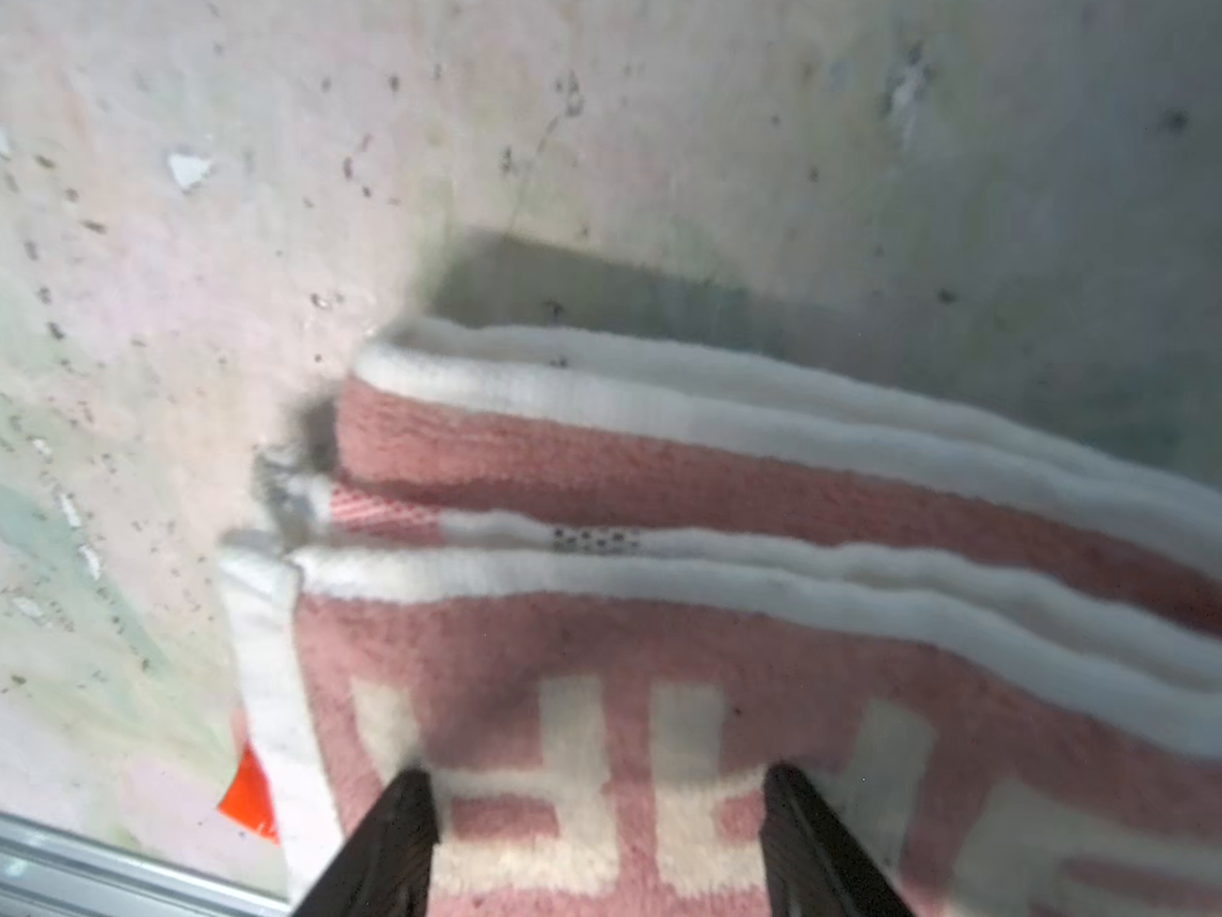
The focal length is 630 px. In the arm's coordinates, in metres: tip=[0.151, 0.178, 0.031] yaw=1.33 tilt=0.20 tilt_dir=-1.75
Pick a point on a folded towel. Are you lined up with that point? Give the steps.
Folded towel: pixel (744, 632)
Going straight down, the gripper lands at: (584, 798)
Error right in the image: about 0.019 m
Error up in the image: about 0.035 m
Image right, in the arm's axes = (cos(yaw), sin(yaw)) = (cos(1.33), sin(1.33)) = (0.238, 0.971)
Image up, in the arm's axes = (-sin(yaw), cos(yaw)) = (-0.971, 0.238)
Move = error right * image right + error up * image up = 0.019 * (0.238, 0.971) + 0.035 * (-0.971, 0.238) = (-0.029, 0.027) m
Goal = tip + move = (0.151, 0.178) + (-0.029, 0.027) = (0.122, 0.205) m
Distance to move = sqrt((-0.029)^2 + 0.027^2) = 0.040 m
Lined up (within 0.02 m)? 0.040 >= 0.02, so no
